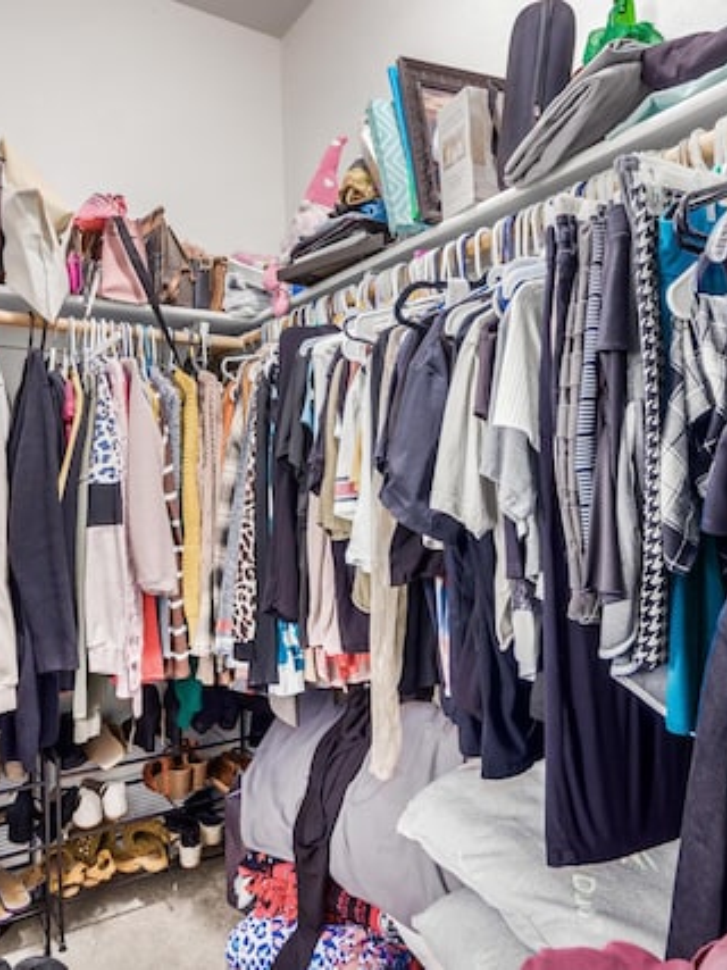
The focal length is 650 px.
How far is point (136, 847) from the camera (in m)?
2.275
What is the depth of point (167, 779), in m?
2.393
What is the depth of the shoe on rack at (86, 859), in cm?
217.6
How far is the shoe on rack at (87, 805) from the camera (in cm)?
217.0
